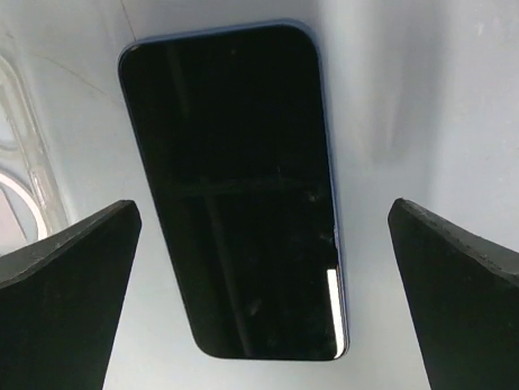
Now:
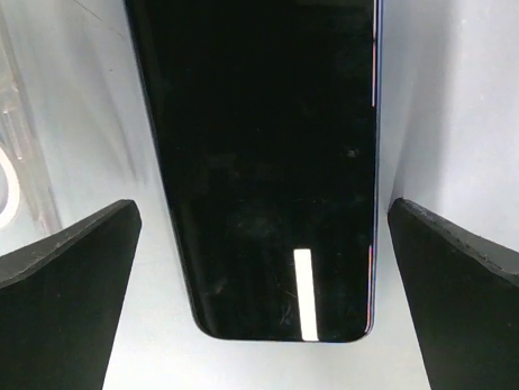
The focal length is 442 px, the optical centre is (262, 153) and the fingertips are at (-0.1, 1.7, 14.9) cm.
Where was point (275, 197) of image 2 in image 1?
[254, 235]
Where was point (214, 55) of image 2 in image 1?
[194, 122]
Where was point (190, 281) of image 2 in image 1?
[188, 305]
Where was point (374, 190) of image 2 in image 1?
[335, 227]
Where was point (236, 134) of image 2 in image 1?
[217, 183]
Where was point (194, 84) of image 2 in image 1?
[180, 145]
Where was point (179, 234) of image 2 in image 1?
[177, 266]
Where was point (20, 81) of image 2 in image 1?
[45, 145]
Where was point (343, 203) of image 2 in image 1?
[310, 240]
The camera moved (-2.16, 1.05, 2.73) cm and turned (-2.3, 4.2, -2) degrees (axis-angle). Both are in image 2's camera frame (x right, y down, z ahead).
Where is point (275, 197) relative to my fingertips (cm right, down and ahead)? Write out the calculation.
Match in image 1: (254, 235)
Lens distortion: small
Without the rotation = (254, 235) rotated by (2.3, -4.2, 2) degrees = (219, 216)
Parallax in x = 219 - 275 = -56 px
Pixels from centre = 219 - 262 = -43 px
Depth = (focal length · move right - pixels from centre · move ahead) / parallax = (442 · (-2.16) - (-43) · 2.73) / (-56) = (-954.72 - (-117.39)) / (-56) = -837.33 / (-56) = 15.0 cm
Right of the camera = (x - centre x) · depth / focal length = (275 - 262) · 15.0 / 442 = 0.4 cm
Down from the camera = (y - centre y) · depth / focal length = (197 - 153) · 15.0 / 442 = 1.5 cm
From the fingertips = (right, down, depth) - fingertips = (0.4, 1.5, 15.0) - (-0.1, 1.7, 14.9) = (0.5, -0.2, 0.1) cm
Between the fingers? yes
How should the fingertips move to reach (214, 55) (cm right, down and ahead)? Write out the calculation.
Match in image 1: (194, 122)
Lens distortion: small
Without the rotation = (194, 122) rotated by (2.3, -4.2, 2) degrees = (162, 101)
Parallax in x = 162 - 214 = -52 px
Pixels from centre = 162 - 262 = -100 px
Depth = (focal length · move right - pixels from centre · move ahead) / parallax = (442 · (-2.16) - (-100) · 2.73) / (-52) = (-954.72 - (-273)) / (-52) = -681.72 / (-52) = 13.1 cm
Right of the camera = (x - centre x) · depth / focal length = (214 - 262) · 13.1 / 442 = -1.4 cm
Down from the camera = (y - centre y) · depth / focal length = (55 - 153) · 13.1 / 442 = -2.9 cm
From the fingertips = (right, down, depth) - fingertips = (-1.4, -2.9, 13.1) - (-0.1, 1.7, 14.9) = (-1.3, -4.6, -1.8) cm
Between the fingers? no
